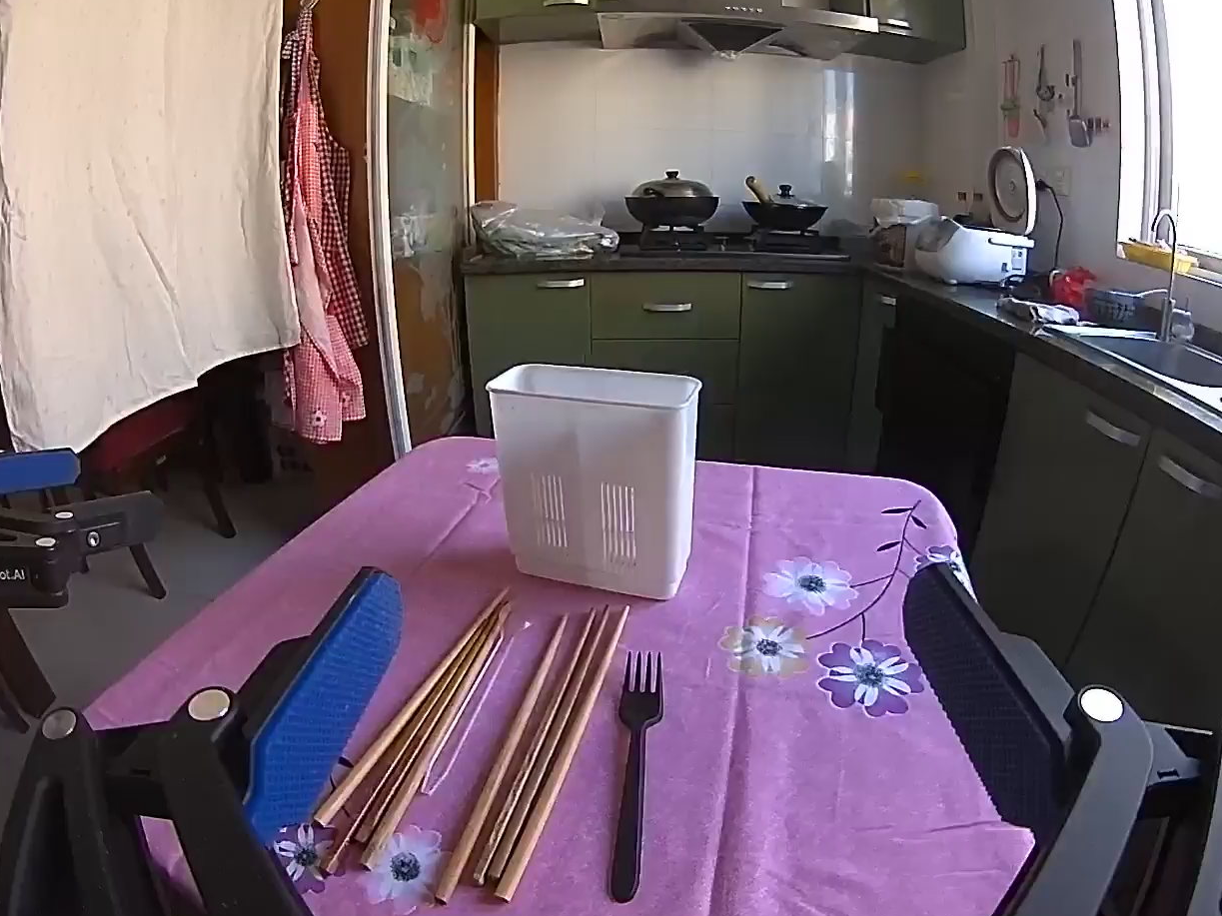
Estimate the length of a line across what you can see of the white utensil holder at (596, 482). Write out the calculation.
Physical size ≈ 16.6 cm
Opposite edges: (580, 585), (595, 368)
Size in the image = √((595 - 580)² + (585 - 368)²) = 218 px
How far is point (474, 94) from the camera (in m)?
1.936
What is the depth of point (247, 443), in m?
2.070
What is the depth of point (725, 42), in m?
1.896
